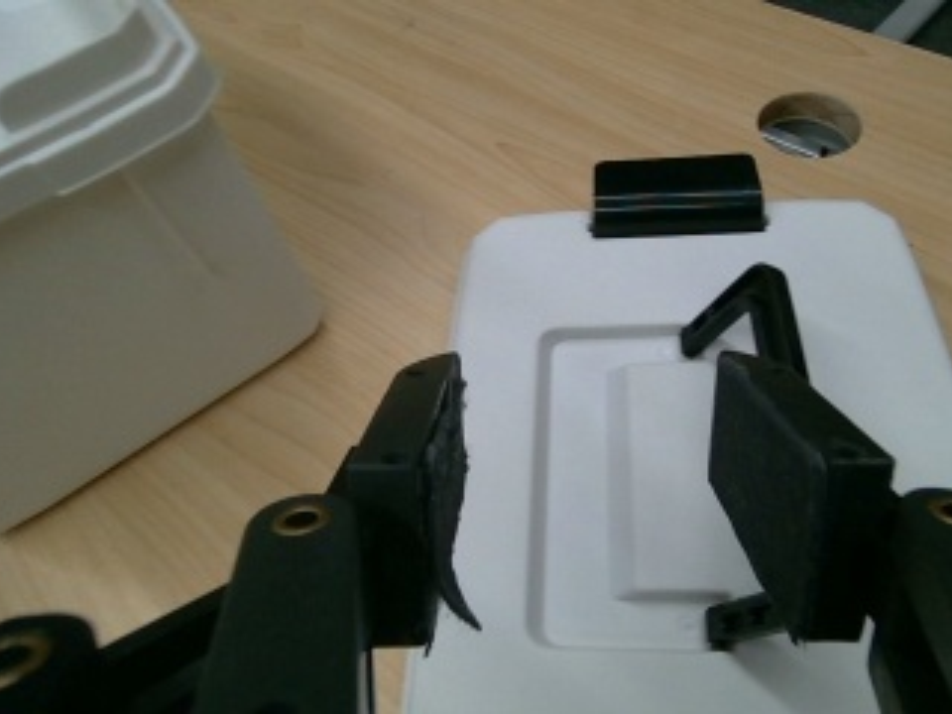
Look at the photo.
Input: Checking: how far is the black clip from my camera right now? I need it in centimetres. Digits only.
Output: 25.4
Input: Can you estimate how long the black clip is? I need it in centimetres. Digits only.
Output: 6.4
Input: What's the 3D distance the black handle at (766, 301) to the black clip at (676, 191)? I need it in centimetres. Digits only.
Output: 8.2
